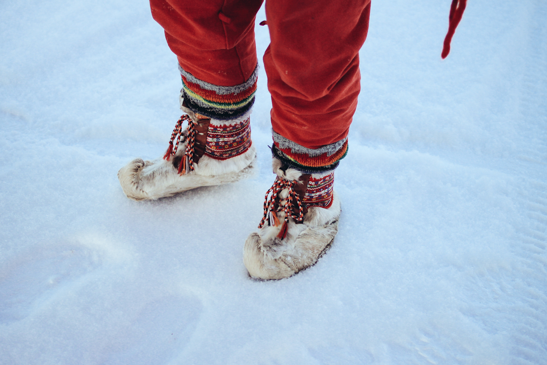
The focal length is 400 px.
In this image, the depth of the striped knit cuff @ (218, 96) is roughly 70.2cm.
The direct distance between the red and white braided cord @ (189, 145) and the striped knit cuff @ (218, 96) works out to 13.2cm.
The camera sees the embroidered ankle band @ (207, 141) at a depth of 78.6cm.
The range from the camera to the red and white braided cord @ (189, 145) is 78.6cm.
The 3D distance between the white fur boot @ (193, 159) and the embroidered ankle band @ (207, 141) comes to 5.1cm.
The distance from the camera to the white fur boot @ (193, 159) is 80.5cm.
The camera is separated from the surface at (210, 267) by 75.2cm.
